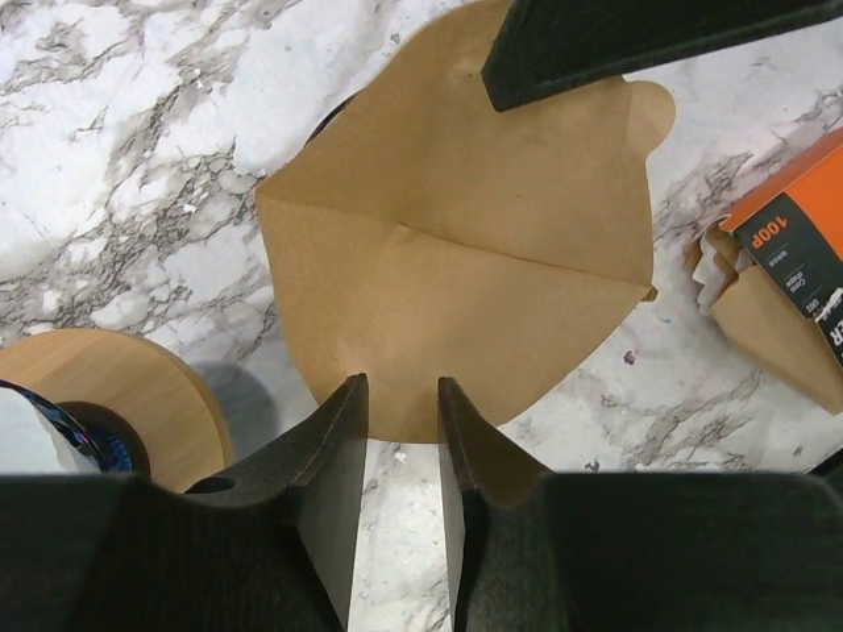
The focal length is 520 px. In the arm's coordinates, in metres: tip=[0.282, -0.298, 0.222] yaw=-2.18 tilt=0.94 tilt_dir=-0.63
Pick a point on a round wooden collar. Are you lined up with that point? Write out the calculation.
Round wooden collar: at (119, 371)
Where the gripper would land if it went straight down: (403, 383)
Offset right in the image ≈ -0.116 m
Offset up in the image ≈ 0.002 m
Image right, in the arm's axes = (cos(yaw), sin(yaw)) = (cos(-2.18), sin(-2.18)) = (-0.572, -0.820)
Image up, in the arm's axes = (-sin(yaw), cos(yaw)) = (0.820, -0.572)
Move = offset right × image right + offset up × image up = -0.116 × (-0.572, -0.820) + 0.002 × (0.820, -0.572) = (0.068, 0.094) m
Goal = tip + move = (0.282, -0.298) + (0.068, 0.094) = (0.350, -0.204) m
Length of the move = √(0.068² + 0.094²) = 0.116 m
Lined up (within 0.02 m)? 0.116 ≥ 0.02, so no
